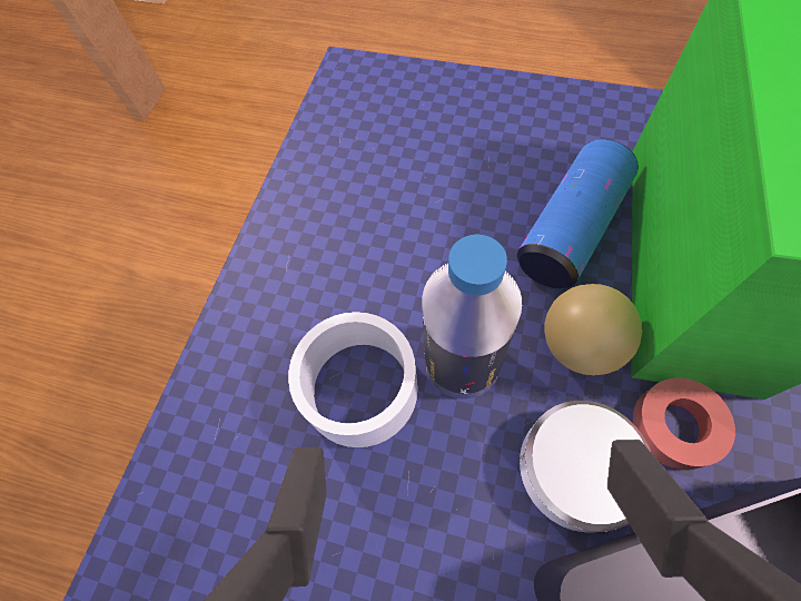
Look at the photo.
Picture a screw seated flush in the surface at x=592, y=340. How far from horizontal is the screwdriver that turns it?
roughly 51°
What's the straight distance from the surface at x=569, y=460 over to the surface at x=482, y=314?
roughly 13.4 cm
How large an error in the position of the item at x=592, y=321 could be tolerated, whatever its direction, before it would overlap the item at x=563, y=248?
roughly 1.1 cm
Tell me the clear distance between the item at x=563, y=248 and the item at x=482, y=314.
roughly 6.4 cm
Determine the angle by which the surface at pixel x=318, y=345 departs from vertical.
roughly 0°
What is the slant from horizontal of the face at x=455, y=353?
roughly 90°
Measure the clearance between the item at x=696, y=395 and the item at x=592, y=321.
roughly 2.6 cm
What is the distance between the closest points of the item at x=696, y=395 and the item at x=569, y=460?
roughly 0.9 cm
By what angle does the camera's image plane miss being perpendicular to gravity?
roughly 26°
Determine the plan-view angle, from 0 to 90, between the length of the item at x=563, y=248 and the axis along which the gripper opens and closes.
roughly 56°
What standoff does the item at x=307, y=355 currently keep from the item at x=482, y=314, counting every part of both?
roughly 0.9 cm
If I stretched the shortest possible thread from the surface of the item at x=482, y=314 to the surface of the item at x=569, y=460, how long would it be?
roughly 4.2 cm
